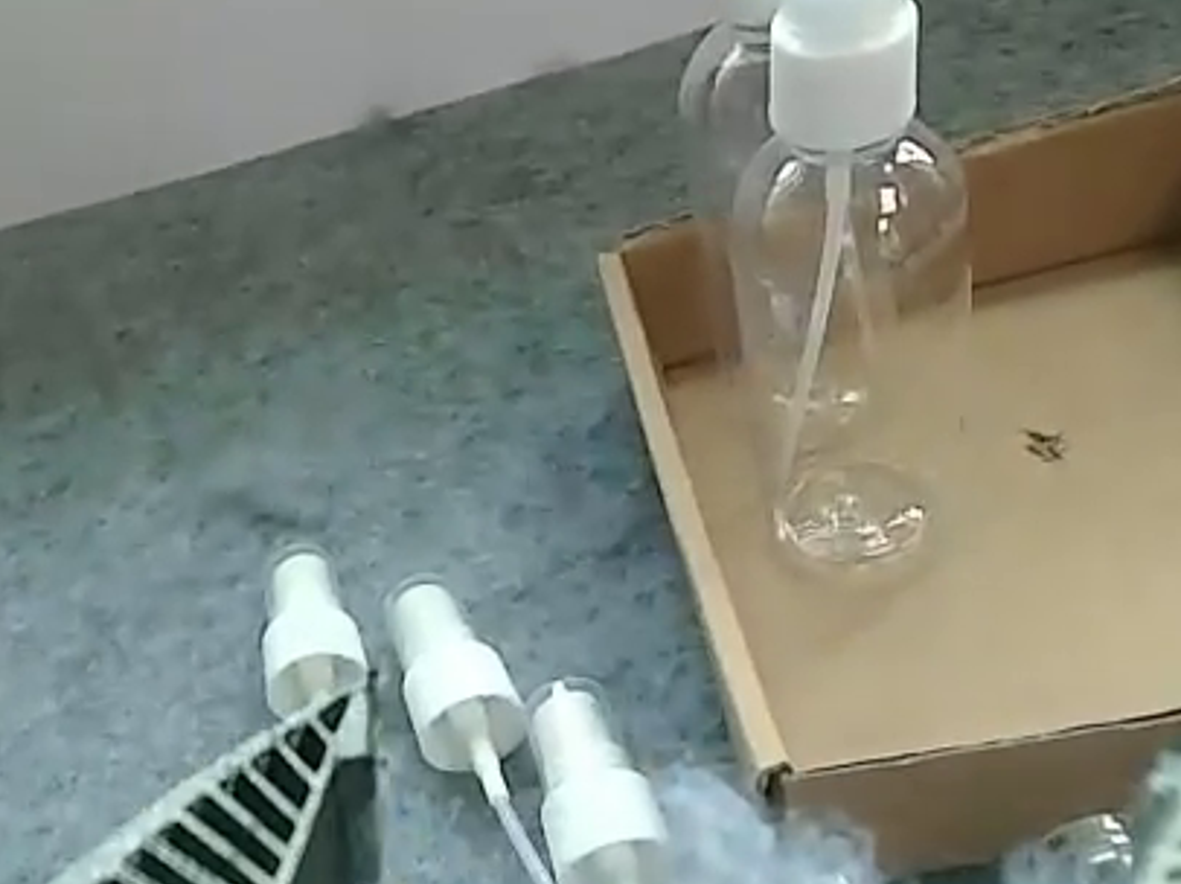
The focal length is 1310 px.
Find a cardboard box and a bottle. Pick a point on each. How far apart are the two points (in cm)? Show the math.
Cardboard box: at (1141, 580), depth ≈ 25.4 cm
Bottle: at (850, 228), depth ≈ 21.6 cm
Offset across the image ≈ 9.1 cm
Depth offset = 25.4 − 21.6 = 3.8 cm
Total distance = √(offset across the image² + depth offset²) = √(9.1² + 3.8²) = 9.9 cm
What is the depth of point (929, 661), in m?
0.255
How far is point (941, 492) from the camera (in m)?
0.282
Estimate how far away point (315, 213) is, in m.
0.430
